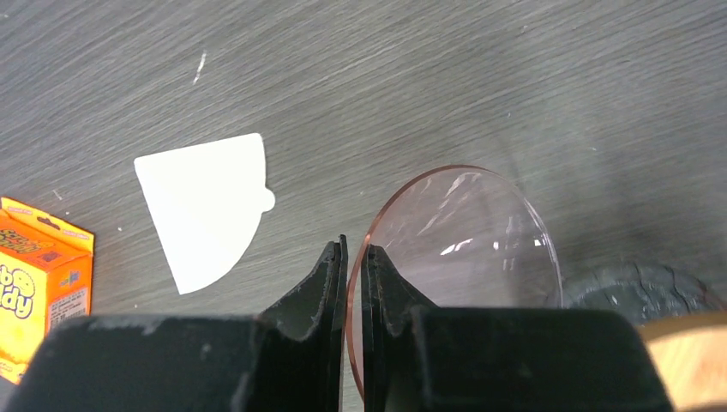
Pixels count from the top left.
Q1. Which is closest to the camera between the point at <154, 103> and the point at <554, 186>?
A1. The point at <554, 186>

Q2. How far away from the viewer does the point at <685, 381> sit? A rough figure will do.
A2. About 133 mm

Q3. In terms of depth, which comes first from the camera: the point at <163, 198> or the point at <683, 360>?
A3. The point at <683, 360>

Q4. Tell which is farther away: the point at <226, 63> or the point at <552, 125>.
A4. The point at <226, 63>

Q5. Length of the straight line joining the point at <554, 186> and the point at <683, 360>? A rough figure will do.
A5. About 118 mm

